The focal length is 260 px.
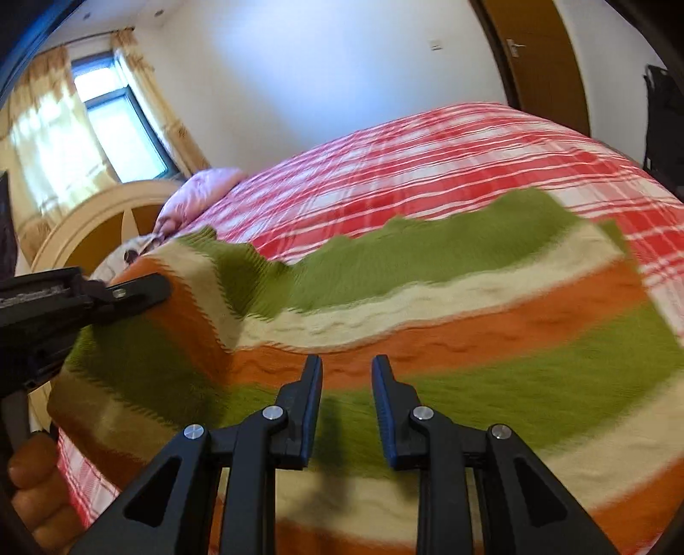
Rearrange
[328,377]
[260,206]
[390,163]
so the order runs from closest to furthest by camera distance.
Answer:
[328,377], [390,163], [260,206]

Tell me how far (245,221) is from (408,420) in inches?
24.70

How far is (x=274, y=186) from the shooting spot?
2.456 feet

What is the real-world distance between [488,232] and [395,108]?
206.9cm

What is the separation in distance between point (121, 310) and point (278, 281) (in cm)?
15.4

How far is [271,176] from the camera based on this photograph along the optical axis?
3.113 feet

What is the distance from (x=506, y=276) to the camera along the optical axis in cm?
14.6

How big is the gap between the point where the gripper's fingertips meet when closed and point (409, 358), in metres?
0.033

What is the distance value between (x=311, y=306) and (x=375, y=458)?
125mm

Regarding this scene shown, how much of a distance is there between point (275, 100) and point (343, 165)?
1.807 meters

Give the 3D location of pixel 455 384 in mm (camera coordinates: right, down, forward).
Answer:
(53, 44, 113)

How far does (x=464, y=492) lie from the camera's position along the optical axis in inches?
1.79

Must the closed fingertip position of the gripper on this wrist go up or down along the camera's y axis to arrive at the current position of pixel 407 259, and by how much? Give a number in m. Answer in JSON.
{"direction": "up", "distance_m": 0.065}

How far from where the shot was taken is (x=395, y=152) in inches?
20.64

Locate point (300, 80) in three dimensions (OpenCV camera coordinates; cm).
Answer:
(-36.2, -172.2, 157.2)

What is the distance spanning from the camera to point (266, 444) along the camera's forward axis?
0.211 ft

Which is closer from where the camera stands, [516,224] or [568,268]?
[568,268]

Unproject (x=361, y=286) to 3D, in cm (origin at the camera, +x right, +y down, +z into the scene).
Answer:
(1.3, -0.6, 19.8)

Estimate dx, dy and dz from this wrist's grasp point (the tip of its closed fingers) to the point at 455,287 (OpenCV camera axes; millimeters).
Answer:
(69, -41, 29)

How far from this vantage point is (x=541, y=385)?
93 millimetres

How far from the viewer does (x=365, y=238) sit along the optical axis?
0.271m

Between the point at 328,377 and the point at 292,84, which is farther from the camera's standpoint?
the point at 292,84

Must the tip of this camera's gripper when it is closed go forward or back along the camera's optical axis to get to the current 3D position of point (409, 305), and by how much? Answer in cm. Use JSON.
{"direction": "forward", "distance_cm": 3.2}

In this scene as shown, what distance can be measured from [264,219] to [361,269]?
1.142ft

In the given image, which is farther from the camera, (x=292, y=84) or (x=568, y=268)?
(x=292, y=84)

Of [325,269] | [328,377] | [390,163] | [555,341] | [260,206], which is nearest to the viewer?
[555,341]

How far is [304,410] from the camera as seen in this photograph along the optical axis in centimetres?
8.1
